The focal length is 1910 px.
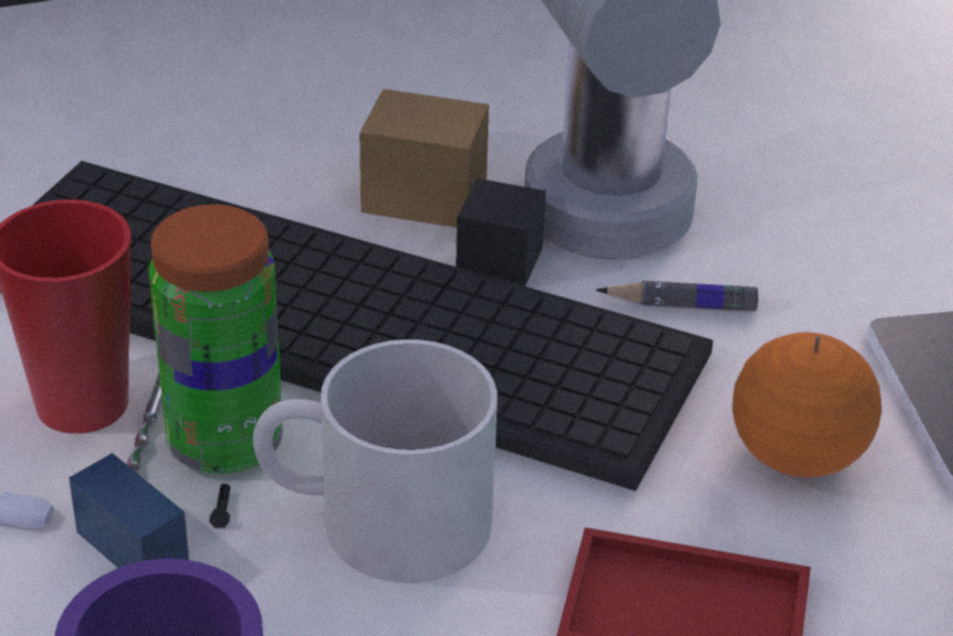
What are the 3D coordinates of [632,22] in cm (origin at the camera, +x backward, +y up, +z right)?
(-109.7, 17.0, 9.0)

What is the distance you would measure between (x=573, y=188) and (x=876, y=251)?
0.197 metres

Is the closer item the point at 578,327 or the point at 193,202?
the point at 578,327

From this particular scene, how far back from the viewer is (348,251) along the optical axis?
3.829 feet

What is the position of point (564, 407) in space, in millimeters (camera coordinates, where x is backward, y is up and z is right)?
(-1057, -50, 49)

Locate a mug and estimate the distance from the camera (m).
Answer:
(396, 490), 0.933 m

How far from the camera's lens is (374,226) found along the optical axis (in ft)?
3.998

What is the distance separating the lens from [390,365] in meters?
0.992

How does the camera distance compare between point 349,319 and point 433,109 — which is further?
point 433,109

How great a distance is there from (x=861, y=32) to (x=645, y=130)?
338 mm

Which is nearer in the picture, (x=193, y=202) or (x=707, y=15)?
(x=707, y=15)

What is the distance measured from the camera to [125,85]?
4.412 ft

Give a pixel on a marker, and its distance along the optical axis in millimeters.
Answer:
[687, 295], 1149 millimeters

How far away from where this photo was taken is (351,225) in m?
1.219

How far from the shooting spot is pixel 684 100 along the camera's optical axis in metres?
1.347

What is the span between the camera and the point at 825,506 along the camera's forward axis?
1.025m

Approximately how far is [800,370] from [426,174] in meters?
0.305

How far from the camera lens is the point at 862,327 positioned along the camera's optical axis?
114.8 cm

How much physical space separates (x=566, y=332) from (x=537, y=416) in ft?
0.243
